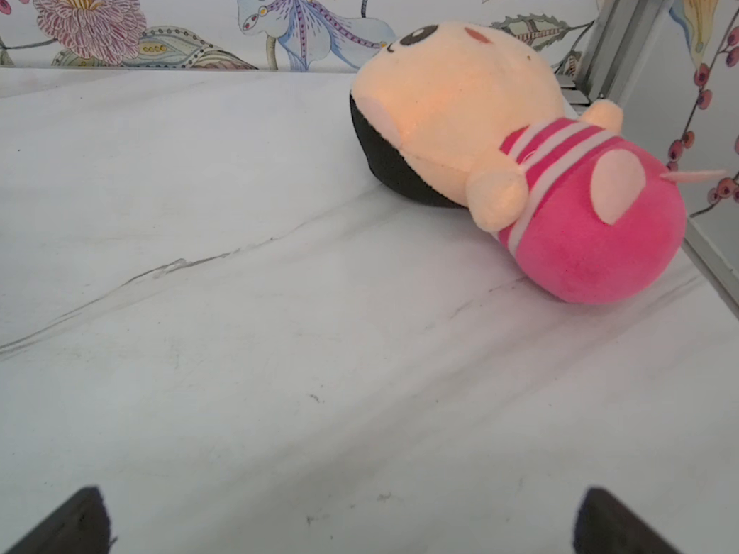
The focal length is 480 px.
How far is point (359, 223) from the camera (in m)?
0.280
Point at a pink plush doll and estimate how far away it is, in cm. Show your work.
Location: (471, 133)
Endpoints: (371, 59), (672, 258)
Span in pixels = sqrt((672 - 371)^2 + (258 - 59)^2) = 361 px
Physical span: about 16.6 cm
Distance = focal length * physical span / span in pixels = 480 * 16.6 / 361 = 22.1 cm
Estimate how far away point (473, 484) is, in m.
0.180
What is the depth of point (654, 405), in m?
0.206
